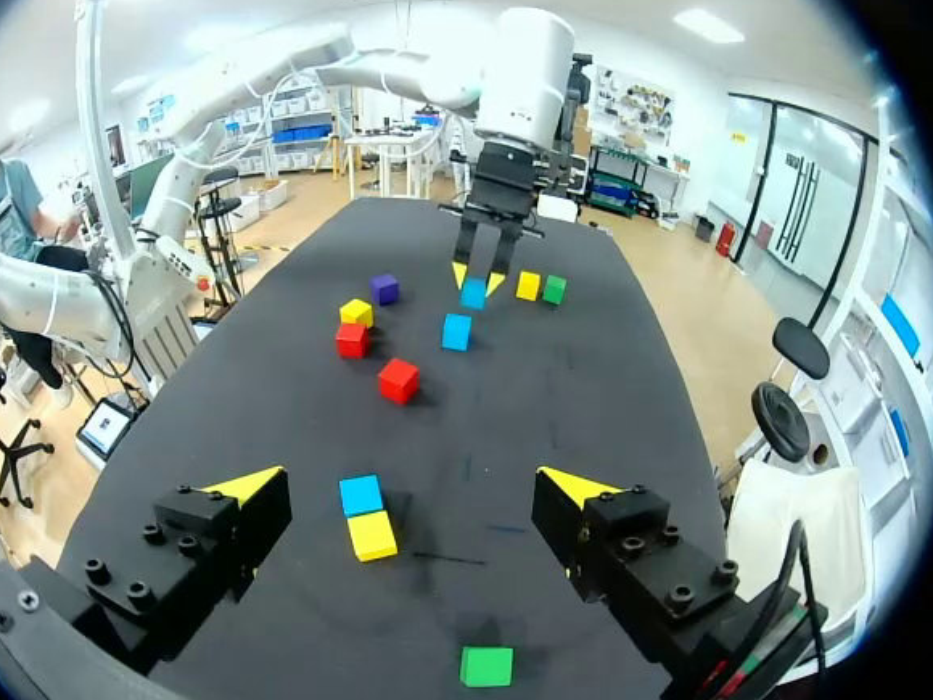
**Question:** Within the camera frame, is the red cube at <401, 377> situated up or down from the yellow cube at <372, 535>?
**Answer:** Up.

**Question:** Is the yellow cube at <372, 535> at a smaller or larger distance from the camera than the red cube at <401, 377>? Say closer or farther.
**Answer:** Closer.

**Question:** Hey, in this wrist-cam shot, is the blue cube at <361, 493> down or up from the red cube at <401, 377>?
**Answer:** Down.

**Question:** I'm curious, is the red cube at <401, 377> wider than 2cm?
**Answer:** Yes.

